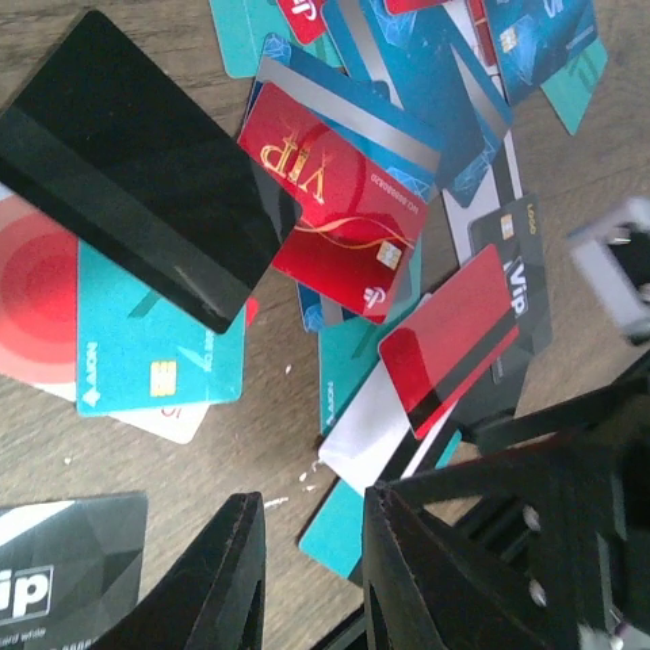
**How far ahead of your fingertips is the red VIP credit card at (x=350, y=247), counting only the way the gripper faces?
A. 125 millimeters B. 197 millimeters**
A.

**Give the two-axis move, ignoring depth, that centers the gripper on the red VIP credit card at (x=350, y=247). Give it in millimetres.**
14 millimeters to the right and 15 millimeters up.

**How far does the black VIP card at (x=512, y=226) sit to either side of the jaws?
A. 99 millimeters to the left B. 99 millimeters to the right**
B.

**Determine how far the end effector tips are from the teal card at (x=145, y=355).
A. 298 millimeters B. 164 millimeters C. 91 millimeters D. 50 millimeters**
C.

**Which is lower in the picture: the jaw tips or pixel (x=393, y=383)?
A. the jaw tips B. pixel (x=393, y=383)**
A.

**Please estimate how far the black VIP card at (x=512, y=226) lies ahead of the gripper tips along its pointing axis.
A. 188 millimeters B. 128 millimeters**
A.

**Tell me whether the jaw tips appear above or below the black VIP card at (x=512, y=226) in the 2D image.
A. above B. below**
B.

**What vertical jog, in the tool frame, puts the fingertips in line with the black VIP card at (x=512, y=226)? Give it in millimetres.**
7 millimeters up.

